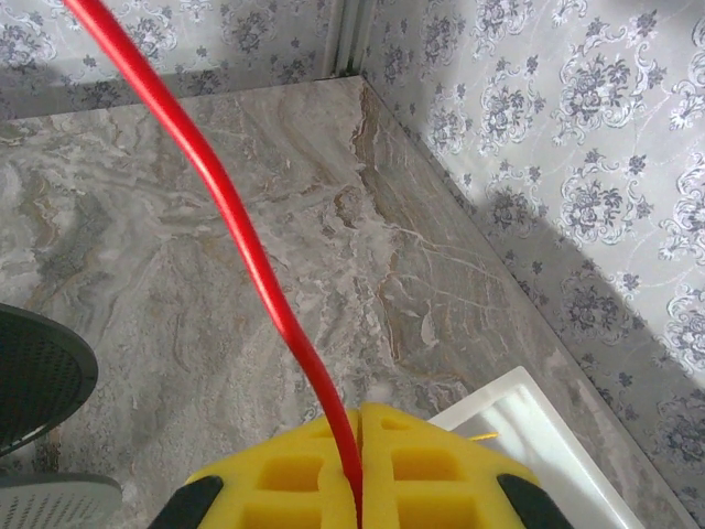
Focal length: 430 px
The point at 91,103 is how far from the marbled table located at 111,220?
212 mm
Where along the depth axis is the marbled table located at 111,220, counting from the camera?
359 mm
Camera distance of the patterned wall located at 573,165?
336 mm
closer to camera: the point at 413,119 or the point at 523,203?
The point at 523,203
